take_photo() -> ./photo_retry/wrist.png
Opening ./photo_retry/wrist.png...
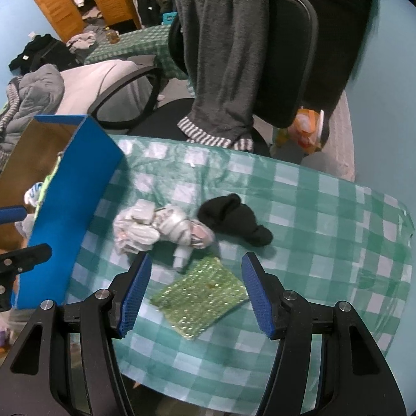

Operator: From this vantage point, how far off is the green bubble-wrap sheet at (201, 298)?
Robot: 22.4 centimeters
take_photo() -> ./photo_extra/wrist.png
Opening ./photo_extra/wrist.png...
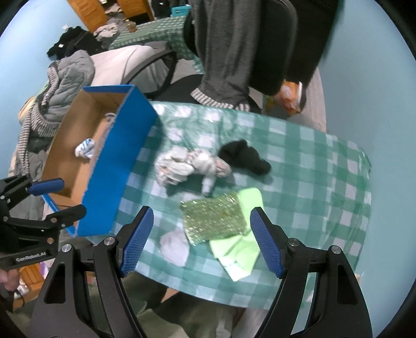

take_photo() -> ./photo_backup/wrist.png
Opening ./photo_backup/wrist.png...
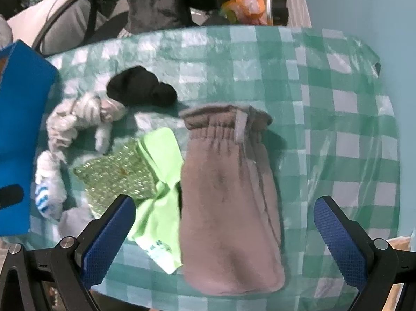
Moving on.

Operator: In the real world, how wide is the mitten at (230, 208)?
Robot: 9.5 centimeters
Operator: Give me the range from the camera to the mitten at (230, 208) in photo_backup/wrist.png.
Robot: 19.5 centimeters
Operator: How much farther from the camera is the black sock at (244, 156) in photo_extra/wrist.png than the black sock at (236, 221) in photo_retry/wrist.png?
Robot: 3.9 centimeters
